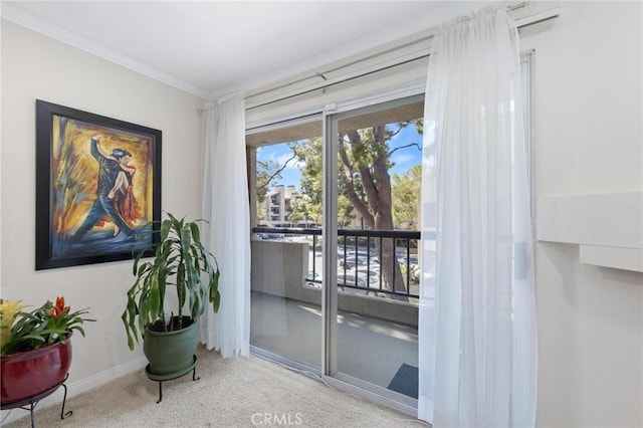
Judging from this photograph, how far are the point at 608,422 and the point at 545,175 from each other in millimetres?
1186

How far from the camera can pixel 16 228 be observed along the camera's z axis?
5.65 feet

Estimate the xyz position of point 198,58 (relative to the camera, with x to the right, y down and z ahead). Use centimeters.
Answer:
(-96, -121, 218)

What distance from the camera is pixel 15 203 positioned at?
172 centimetres

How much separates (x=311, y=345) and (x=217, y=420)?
34.6 inches

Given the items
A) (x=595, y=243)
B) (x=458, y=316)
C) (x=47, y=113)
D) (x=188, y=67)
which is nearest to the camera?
(x=595, y=243)

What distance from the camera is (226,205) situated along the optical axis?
2488 mm

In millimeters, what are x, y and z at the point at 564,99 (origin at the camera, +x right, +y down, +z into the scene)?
(1206, -567, 1387)

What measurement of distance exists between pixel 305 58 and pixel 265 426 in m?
2.54

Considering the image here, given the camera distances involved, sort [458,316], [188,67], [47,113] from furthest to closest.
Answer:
[188,67] → [47,113] → [458,316]

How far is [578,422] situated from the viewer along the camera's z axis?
136cm

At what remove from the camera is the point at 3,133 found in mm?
1670

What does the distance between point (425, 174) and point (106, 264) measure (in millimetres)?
2392

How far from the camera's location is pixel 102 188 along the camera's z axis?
2080mm

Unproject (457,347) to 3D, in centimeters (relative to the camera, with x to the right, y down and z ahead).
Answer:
(75, 73, 153)

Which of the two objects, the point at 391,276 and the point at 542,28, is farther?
the point at 391,276

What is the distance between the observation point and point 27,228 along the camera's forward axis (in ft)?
5.79

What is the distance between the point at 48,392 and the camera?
1480mm

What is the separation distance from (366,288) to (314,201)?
2.65 feet

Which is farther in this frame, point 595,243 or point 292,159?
point 292,159

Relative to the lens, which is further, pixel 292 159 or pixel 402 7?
pixel 292 159

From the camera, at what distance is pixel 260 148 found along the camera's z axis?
2.64 m

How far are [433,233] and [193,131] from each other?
2.39m
